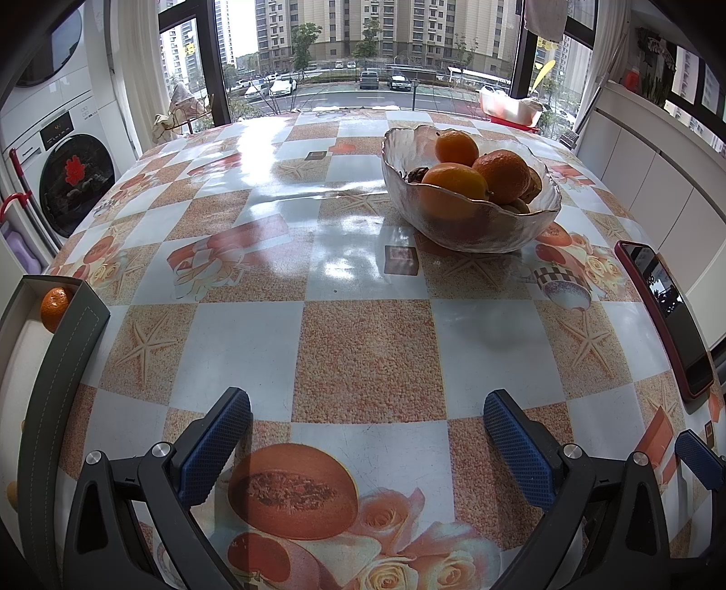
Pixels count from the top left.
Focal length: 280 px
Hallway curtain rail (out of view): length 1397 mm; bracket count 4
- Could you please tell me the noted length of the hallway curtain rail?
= 1397 mm
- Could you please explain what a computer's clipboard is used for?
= It temporarily holds copied or cut content so that it can be pasted elsewhere.
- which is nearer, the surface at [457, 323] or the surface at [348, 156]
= surface at [457, 323]
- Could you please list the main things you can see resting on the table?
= A glass bowl of fruit, a phone, and a grey box
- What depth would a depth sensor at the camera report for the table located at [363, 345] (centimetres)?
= 13.0
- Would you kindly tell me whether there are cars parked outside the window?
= Yes, several cars are parked outside the window.
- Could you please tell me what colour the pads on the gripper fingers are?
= Blue
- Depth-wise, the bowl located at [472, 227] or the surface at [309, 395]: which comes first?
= surface at [309, 395]
